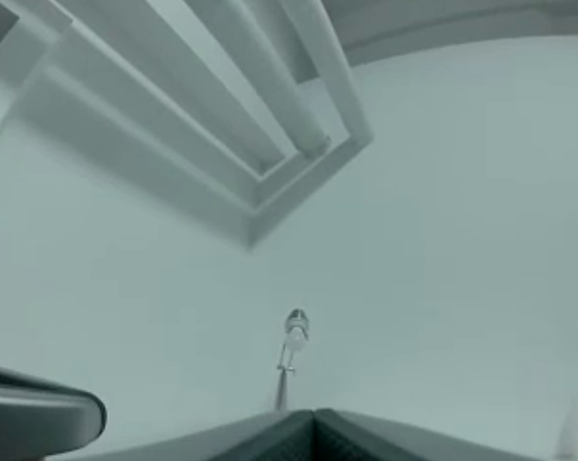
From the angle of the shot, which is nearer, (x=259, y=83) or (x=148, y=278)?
(x=148, y=278)

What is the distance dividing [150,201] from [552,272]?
121.3 centimetres

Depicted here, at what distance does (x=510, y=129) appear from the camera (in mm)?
869

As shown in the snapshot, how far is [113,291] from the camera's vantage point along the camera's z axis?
0.69m

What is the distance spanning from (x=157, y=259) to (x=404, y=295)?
766 millimetres

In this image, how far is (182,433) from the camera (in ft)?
2.47

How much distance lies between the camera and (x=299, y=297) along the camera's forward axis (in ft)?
3.34

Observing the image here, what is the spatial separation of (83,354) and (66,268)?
0.683 feet

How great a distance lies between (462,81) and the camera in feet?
3.43

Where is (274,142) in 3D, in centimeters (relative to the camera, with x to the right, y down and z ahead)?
(-6.4, -38.6, 125.2)

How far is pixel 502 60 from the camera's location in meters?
0.99

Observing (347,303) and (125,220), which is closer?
(125,220)

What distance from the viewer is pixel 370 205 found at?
3.363 feet

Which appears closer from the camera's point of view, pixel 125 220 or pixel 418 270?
pixel 125 220

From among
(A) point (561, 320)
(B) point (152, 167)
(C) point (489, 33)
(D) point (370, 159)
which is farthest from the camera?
(C) point (489, 33)

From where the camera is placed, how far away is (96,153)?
703mm

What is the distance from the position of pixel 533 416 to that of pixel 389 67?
149.0 cm

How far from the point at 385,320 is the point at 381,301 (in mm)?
63

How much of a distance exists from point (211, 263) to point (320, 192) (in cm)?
50.8

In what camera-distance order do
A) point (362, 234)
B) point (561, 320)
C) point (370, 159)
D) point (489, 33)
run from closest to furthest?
point (561, 320) → point (362, 234) → point (370, 159) → point (489, 33)

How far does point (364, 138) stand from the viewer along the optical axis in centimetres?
112.8

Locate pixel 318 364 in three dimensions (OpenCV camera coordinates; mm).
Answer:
(95, 441, 882)

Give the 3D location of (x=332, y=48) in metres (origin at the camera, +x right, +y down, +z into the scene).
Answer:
(0.121, -0.546, 0.797)
